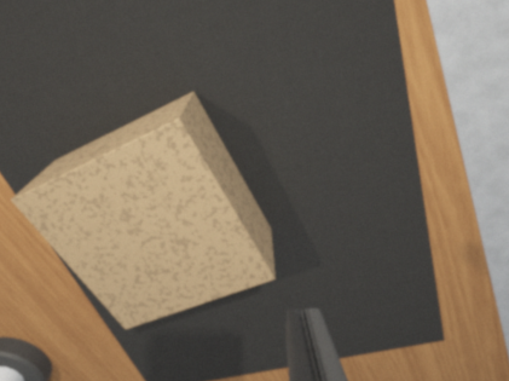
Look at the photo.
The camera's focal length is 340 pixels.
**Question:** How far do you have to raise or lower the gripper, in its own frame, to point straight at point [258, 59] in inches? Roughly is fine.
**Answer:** up: 3

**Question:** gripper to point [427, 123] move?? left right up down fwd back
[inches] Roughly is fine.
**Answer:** right: 5; up: 1; forward: 7

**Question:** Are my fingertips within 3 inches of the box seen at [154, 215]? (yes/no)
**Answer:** No

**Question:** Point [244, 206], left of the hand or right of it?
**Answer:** left

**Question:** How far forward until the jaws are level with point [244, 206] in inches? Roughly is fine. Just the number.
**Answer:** 6

